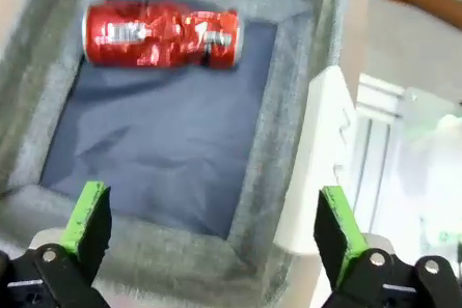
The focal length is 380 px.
**In the real world, how wide is the red can at (163, 35)?
[A] 3.5 centimeters [B] 8.8 centimeters [C] 2.2 centimeters [D] 5.6 centimeters**
[D] 5.6 centimeters

**Need to know how long the red can at (163, 35) is before moving on.
[A] 12.9 centimeters [B] 3.8 centimeters [C] 23.9 centimeters [D] 7.0 centimeters**
[A] 12.9 centimeters

**between the red can at (163, 35) and the basket at (0, 126) which is further from camera
[A] the basket [B] the red can**
[B] the red can

**Calculate the distance from the red can at (163, 35) to the basket at (0, 126).
[A] 27.2 centimeters [B] 14.5 centimeters**
[B] 14.5 centimeters

